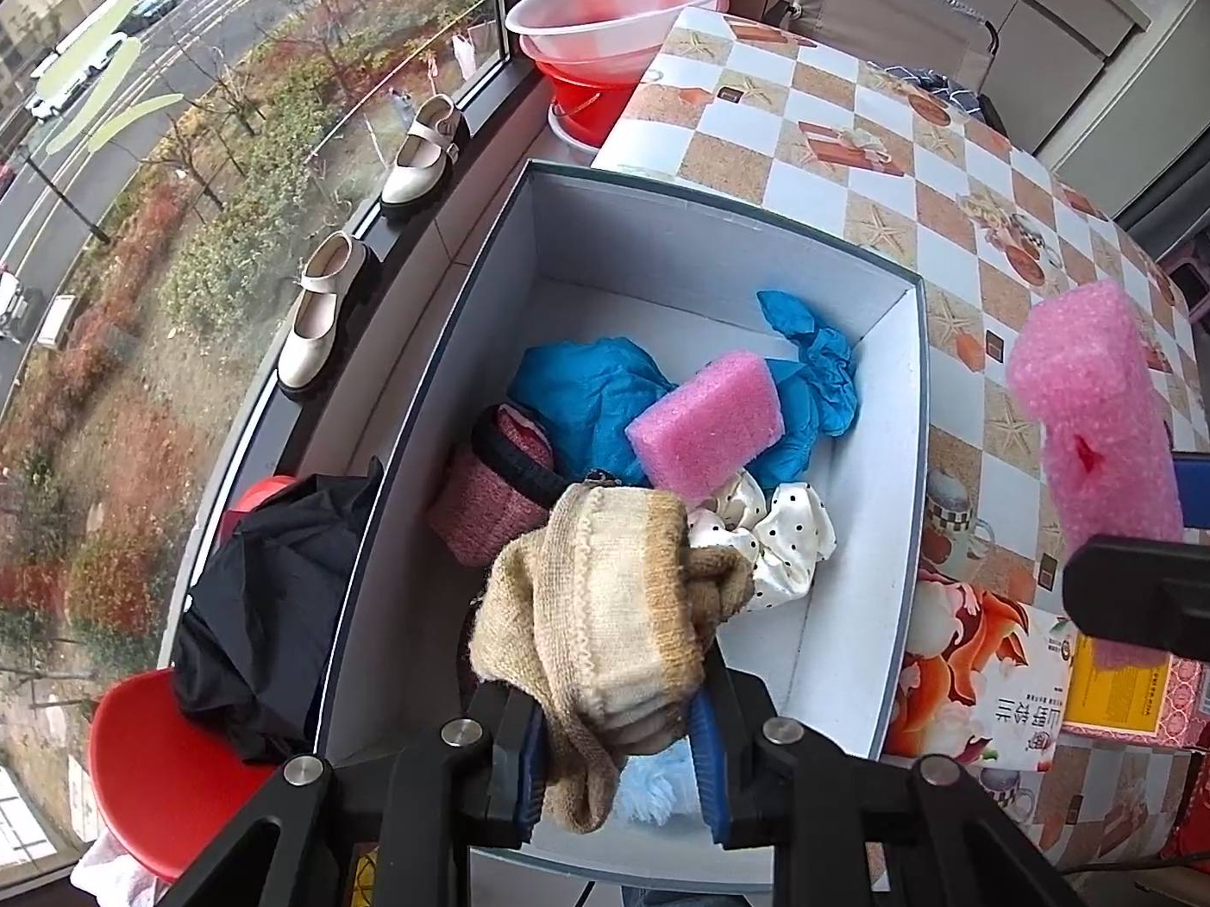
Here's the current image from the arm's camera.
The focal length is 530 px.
open gripper how much for the pink sponge at pixel [701, 434]? [centimeters] Tell me briefly.
=> Just about 4.5 centimeters.
Which is the closer of the two, the box at pixel [586, 254] or the white scrunchie? Answer in a sentence.
=> The white scrunchie is the nearer one.
